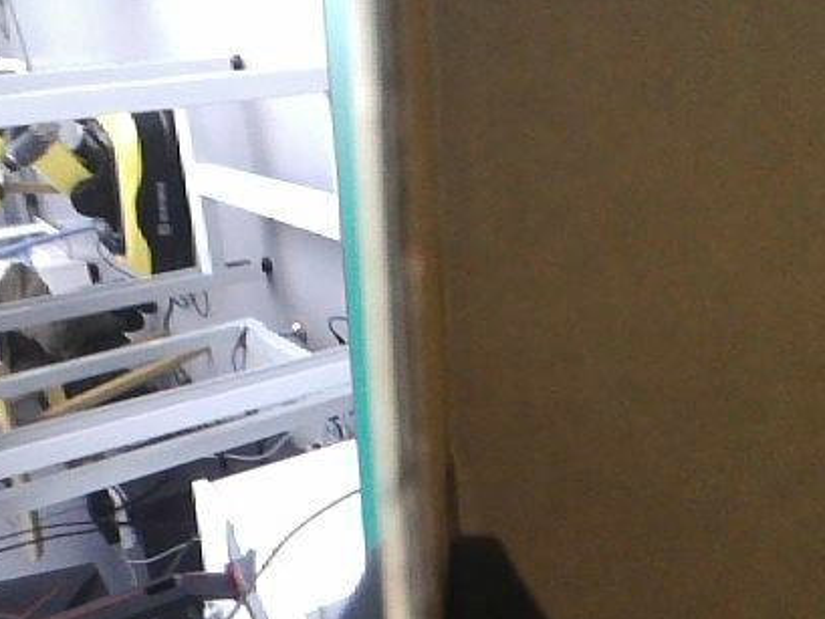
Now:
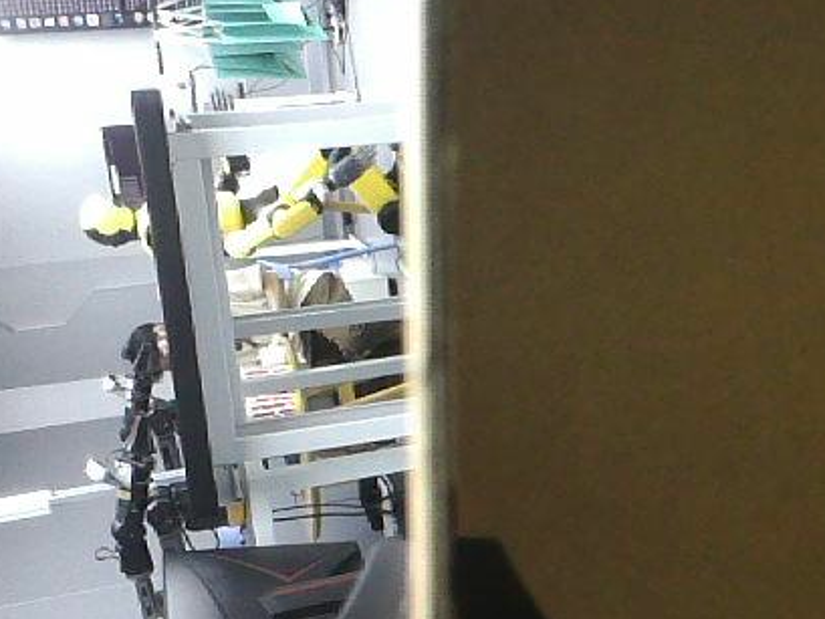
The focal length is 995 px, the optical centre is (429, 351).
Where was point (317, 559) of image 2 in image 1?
[51, 590]
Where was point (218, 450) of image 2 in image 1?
out of view
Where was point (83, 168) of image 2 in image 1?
out of view
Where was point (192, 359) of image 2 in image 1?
out of view
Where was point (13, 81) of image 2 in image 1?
out of view
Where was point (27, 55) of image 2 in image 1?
out of view
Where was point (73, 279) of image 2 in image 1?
out of view
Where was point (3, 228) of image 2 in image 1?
out of view
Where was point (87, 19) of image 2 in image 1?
out of view
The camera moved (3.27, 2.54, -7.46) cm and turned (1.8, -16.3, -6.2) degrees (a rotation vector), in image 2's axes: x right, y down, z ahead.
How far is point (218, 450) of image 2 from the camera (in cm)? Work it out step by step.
Same point in image 1: out of view, so can't triangulate
Depth: about 236.0 cm
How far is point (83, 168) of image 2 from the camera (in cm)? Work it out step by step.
Same point in image 1: out of view, so can't triangulate
Depth: about 498.4 cm
